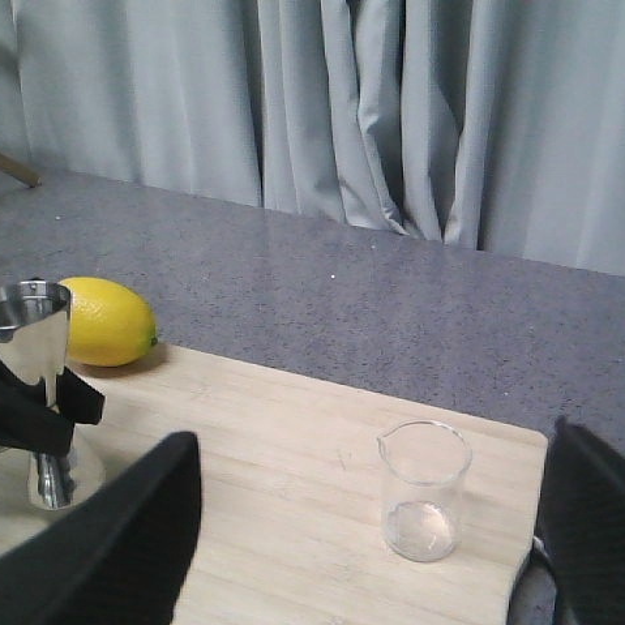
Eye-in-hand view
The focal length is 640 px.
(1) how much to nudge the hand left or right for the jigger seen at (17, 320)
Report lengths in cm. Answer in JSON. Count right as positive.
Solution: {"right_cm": -17.8}
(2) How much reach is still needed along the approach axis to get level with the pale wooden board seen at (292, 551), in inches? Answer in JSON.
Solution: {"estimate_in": 7.1}
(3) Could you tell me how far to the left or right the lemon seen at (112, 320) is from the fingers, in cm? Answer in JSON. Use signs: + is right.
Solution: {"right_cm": -18.7}
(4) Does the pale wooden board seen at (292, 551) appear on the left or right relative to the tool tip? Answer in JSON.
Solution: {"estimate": "left"}
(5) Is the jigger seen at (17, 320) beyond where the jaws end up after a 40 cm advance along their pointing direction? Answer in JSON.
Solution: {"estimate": false}
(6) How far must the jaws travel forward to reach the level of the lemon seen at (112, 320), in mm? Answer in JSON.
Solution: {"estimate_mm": 324}
